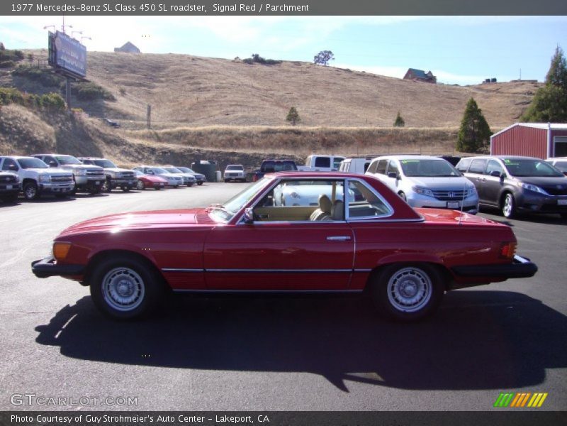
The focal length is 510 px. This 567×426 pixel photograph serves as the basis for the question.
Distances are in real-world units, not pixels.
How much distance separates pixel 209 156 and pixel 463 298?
157 feet

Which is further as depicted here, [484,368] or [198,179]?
[198,179]

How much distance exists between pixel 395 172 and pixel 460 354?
9272 mm

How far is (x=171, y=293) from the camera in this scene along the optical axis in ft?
17.3

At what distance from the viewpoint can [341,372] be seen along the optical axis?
412 centimetres

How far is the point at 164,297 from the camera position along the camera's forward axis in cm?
523

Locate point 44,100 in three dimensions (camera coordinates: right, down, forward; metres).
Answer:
(-19.53, -9.17, 41.69)

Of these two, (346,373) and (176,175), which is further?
(176,175)

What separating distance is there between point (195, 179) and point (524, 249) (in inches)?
1111

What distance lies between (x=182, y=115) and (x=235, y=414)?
74.2 m

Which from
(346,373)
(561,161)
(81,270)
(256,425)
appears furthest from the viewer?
(561,161)

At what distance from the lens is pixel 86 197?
73.7 ft

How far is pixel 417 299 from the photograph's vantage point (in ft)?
17.3

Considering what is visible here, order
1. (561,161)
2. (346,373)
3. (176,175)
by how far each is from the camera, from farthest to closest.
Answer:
(176,175)
(561,161)
(346,373)

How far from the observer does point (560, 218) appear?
14.3 metres

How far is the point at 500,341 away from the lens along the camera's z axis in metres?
4.86

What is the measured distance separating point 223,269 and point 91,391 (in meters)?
1.71

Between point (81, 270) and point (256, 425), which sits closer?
point (256, 425)

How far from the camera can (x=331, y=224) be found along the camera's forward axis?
5211 mm

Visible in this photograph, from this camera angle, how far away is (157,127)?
63969mm

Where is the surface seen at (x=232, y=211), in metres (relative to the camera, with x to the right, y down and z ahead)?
(-0.55, -0.01, 5.43)

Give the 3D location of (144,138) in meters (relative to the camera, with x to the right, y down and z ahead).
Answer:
(-15.12, -8.04, 55.44)

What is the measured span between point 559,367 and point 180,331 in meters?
3.41
